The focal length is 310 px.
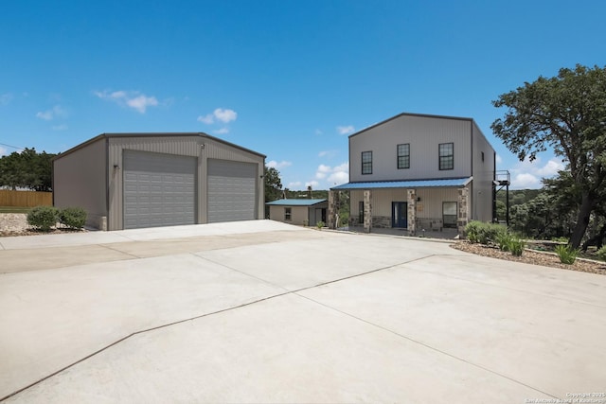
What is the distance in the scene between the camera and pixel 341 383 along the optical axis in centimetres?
284

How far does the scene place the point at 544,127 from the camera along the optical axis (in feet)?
66.7

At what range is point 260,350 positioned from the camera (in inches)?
135

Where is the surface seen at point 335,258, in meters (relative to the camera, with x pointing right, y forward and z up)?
(0.99, 9.27, -1.73)

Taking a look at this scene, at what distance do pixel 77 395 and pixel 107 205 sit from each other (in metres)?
15.3

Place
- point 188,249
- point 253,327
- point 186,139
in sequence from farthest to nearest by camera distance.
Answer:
point 186,139
point 188,249
point 253,327

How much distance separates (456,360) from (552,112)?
70.6 feet

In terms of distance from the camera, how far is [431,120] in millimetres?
21203

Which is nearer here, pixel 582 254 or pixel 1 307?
pixel 1 307

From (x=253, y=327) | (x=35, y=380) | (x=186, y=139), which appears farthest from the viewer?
(x=186, y=139)

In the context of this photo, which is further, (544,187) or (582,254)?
(544,187)

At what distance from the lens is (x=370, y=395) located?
268 cm

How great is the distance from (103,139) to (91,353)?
51.0 ft

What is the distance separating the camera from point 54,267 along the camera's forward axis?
7.23 m

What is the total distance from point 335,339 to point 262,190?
1990cm

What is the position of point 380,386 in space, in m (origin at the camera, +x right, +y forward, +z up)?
(0.71, 2.82, -1.70)

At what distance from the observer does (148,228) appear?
16875mm

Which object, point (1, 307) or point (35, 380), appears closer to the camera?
point (35, 380)

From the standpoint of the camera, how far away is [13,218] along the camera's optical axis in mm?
18438

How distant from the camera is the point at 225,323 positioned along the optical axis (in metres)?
4.16

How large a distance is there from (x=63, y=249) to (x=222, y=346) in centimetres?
990

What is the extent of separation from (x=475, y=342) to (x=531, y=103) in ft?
71.0

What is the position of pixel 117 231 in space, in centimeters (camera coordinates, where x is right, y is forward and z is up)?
(-946, 1560, -150)
